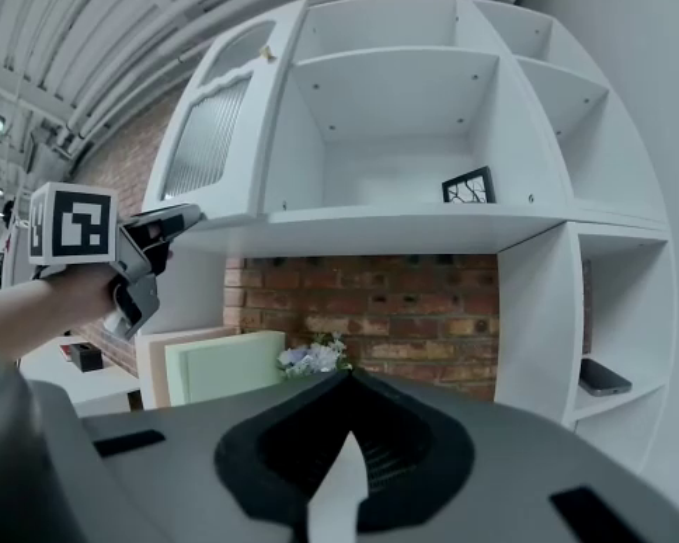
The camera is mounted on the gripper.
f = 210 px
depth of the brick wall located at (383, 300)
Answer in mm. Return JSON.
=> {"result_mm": 507}
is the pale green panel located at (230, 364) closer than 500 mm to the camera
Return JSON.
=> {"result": true}
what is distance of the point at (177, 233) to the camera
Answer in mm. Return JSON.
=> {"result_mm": 210}
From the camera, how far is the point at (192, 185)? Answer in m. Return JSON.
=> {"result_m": 0.298}
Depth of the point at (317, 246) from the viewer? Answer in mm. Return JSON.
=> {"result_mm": 401}
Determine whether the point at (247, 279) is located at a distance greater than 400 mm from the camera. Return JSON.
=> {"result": true}
